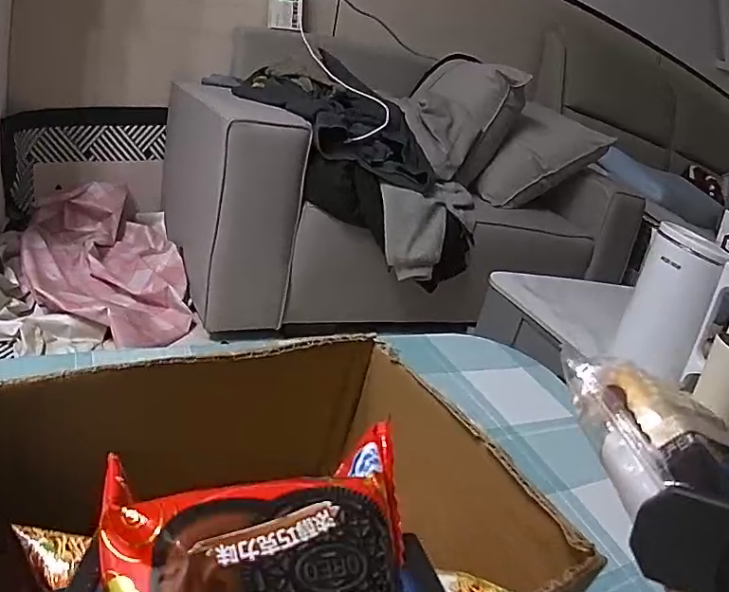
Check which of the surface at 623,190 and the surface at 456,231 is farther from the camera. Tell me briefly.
Probably the surface at 623,190.
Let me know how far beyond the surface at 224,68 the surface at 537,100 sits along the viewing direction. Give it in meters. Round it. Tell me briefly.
0.7 meters behind.
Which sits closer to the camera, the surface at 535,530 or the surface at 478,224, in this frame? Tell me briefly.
The surface at 535,530 is the nearer one.
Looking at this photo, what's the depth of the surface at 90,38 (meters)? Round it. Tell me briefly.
Depth: 1.7 meters.
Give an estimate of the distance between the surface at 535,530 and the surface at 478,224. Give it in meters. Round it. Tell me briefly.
My estimate is 1.6 meters.
